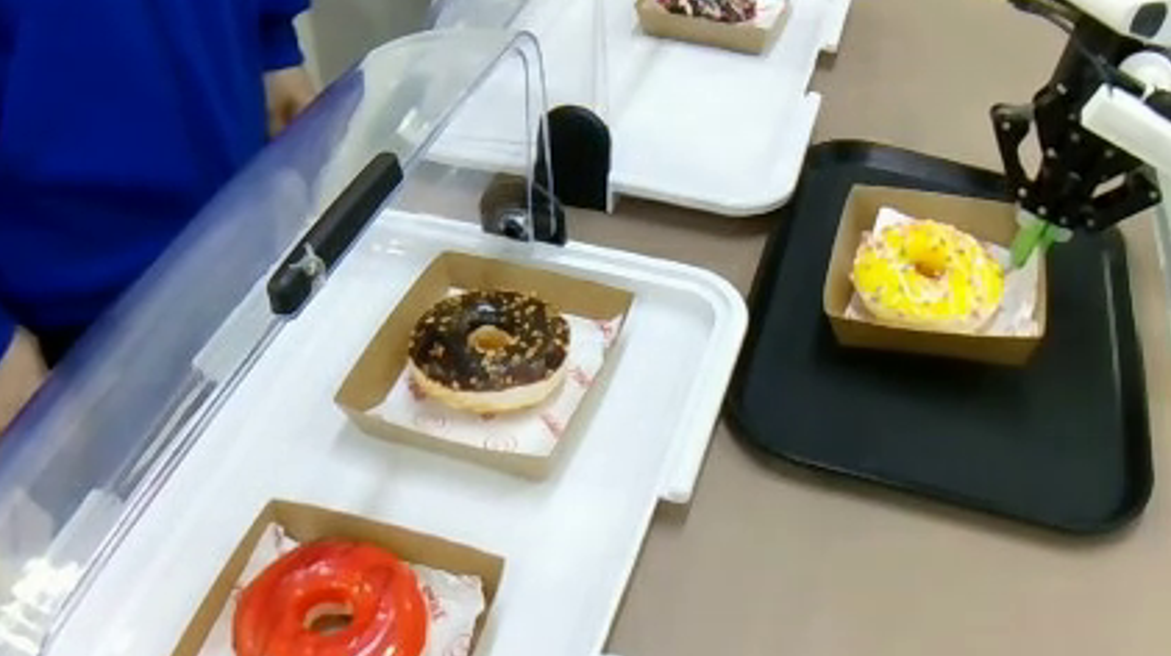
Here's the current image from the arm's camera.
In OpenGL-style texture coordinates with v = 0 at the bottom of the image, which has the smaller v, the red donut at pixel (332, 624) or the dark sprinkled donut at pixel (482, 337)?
the red donut
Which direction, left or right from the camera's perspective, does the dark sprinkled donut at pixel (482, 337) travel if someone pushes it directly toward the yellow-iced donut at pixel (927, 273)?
right
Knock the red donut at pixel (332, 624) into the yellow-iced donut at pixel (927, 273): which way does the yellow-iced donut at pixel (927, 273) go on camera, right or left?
right
